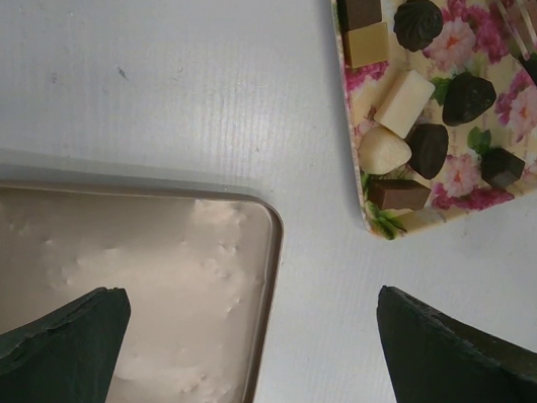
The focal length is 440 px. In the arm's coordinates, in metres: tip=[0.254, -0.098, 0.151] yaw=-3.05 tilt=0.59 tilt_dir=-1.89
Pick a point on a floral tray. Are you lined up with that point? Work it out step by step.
Floral tray: pixel (514, 127)
Where the gripper would land: (196, 201)
Error right in the picture ≈ 0.233 m
Error up in the picture ≈ 0.040 m
Picture right, in the arm's axes = (cos(yaw), sin(yaw)) = (cos(-3.05), sin(-3.05)) = (-0.996, -0.091)
Picture up, in the arm's axes = (-sin(yaw), cos(yaw)) = (0.091, -0.996)
Move = error right × picture right + error up × picture up = 0.233 × (-0.996, -0.091) + 0.040 × (0.091, -0.996) = (-0.228, -0.061) m
Goal = tip + move = (0.254, -0.098) + (-0.228, -0.061) = (0.026, -0.159) m
Length of the move = √((-0.228)² + (-0.061)²) = 0.236 m
Lined up (within 0.02 m)? 0.236 ≥ 0.02, so no
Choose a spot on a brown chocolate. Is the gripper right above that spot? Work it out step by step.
Brown chocolate: pixel (394, 194)
Where the gripper would land: (196, 201)
Error right in the picture ≈ 0.127 m
Error up in the picture ≈ 0.000 m
Picture right, in the arm's axes = (cos(yaw), sin(yaw)) = (cos(-3.05), sin(-3.05)) = (-0.996, -0.091)
Picture up, in the arm's axes = (-sin(yaw), cos(yaw)) = (0.091, -0.996)
Move = error right × picture right + error up × picture up = 0.127 × (-0.996, -0.091) + 0.000 × (0.091, -0.996) = (-0.126, -0.012) m
Goal = tip + move = (0.254, -0.098) + (-0.126, -0.012) = (0.128, -0.110) m
Length of the move = √((-0.126)² + (-0.012)²) = 0.127 m
Lined up (within 0.02 m)? 0.127 ≥ 0.02, so no
